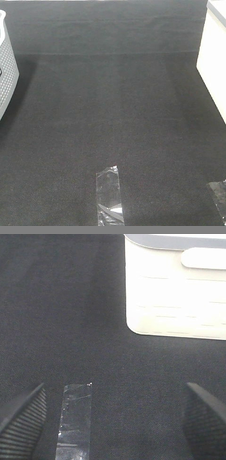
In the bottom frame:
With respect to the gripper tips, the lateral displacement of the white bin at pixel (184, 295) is 10.8 cm to the right.
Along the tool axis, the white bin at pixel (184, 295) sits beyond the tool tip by 24.0 cm.
